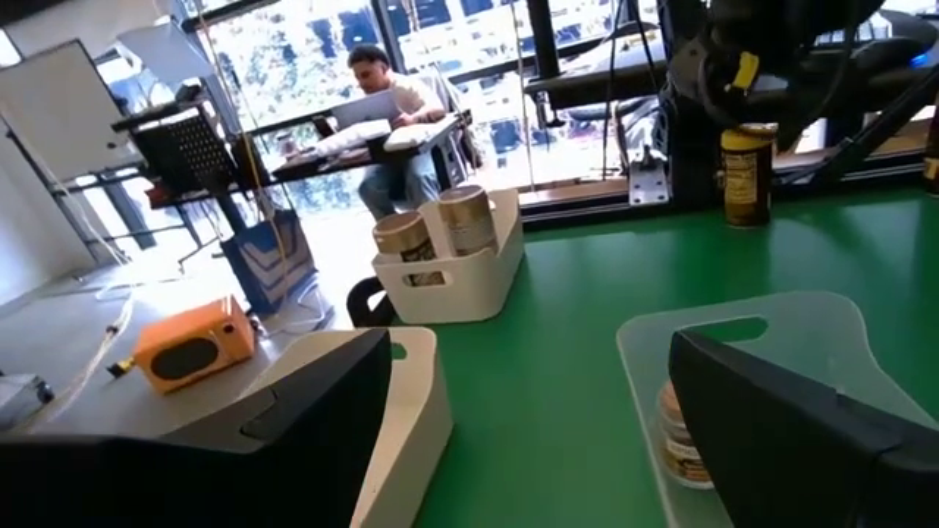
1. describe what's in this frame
A gripper's two black fingers reach over a green table with plastic bins and jars, while a man works on a laptop by large windows in the background.
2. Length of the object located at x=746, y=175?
11.5cm.
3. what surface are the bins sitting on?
a green tabletop
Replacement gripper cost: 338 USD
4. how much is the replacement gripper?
338 USD
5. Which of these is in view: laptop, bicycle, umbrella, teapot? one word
laptop
